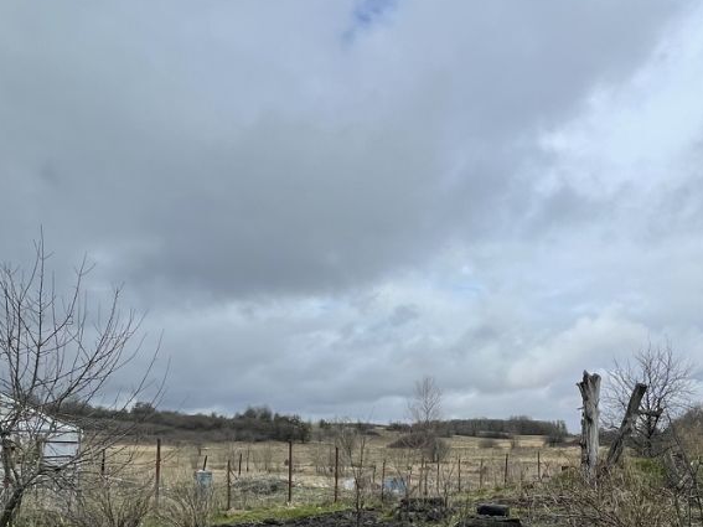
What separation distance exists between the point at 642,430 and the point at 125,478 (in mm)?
12178

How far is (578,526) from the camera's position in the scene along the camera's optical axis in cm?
858

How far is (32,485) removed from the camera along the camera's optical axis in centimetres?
879

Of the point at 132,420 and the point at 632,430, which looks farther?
the point at 632,430

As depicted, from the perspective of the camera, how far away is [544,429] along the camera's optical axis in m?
67.3

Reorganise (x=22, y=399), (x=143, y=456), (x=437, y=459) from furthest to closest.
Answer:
(x=437, y=459)
(x=143, y=456)
(x=22, y=399)

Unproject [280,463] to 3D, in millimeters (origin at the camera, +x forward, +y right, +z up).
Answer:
(35456, -2958, -8978)

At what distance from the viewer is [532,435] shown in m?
62.2

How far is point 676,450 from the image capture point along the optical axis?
7.82m

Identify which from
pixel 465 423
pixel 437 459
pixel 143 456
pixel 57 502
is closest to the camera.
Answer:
pixel 57 502

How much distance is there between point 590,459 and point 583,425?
0.97 m

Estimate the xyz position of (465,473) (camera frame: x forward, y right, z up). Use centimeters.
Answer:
(2809, 427, -774)

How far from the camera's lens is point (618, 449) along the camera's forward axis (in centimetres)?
1537

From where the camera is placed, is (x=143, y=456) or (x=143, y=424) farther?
(x=143, y=456)

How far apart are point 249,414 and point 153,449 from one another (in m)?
41.1

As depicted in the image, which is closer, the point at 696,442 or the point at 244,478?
the point at 696,442

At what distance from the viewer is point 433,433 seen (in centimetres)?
2466

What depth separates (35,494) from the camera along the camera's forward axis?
11.9 metres

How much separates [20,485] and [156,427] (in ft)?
12.3

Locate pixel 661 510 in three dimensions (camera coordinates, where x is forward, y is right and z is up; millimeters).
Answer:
(7415, 3132, -2507)

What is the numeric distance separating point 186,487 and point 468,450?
113 ft

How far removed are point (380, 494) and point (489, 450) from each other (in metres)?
27.9

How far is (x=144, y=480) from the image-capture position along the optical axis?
12657 mm
